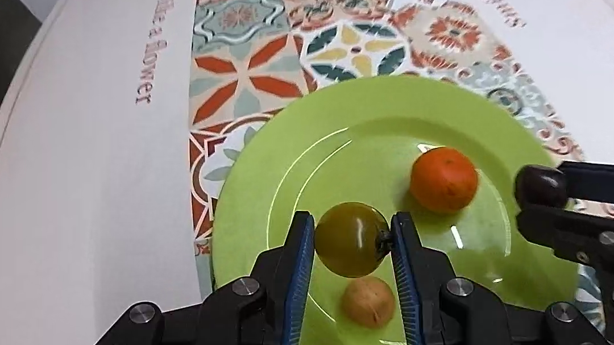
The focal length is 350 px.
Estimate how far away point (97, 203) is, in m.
0.210
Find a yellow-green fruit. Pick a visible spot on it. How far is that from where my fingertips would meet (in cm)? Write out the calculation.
Where the fingertips would meet: at (351, 224), depth ≈ 13.1 cm
Yellow-green fruit: at (349, 240), depth ≈ 11.1 cm
Ahead = object depth - fingertip depth = 11.1 - 13.1 = -2.0 cm
Right of the fingertips ≈ -0.1 cm
Down from the fingertips ≈ 0.0 cm
Straight-line distance = √(ahead² + right² + down²) = √((-2.0)² + (-0.1)² + 0.0²) = 2.0 cm
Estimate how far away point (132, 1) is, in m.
0.376
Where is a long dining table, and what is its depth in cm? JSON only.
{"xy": [71, 144], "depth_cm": 24.2}
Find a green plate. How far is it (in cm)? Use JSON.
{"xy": [265, 201], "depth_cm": 19.9}
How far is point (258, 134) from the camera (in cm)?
21.9
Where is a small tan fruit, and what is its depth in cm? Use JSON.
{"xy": [368, 301], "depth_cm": 15.3}
